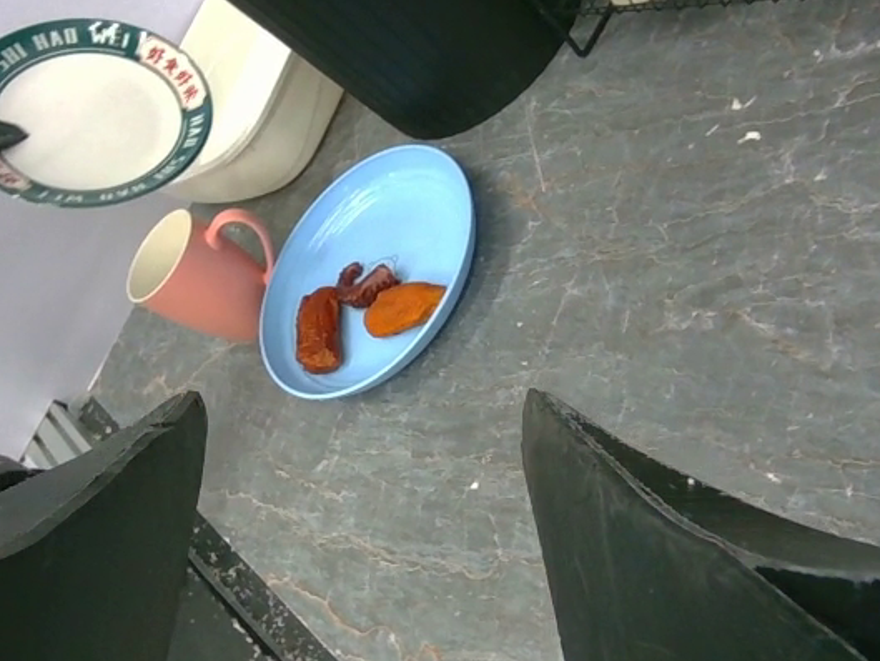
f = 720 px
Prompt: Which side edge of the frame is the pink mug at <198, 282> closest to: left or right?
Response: left

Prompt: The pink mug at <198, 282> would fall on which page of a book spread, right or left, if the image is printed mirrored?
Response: right

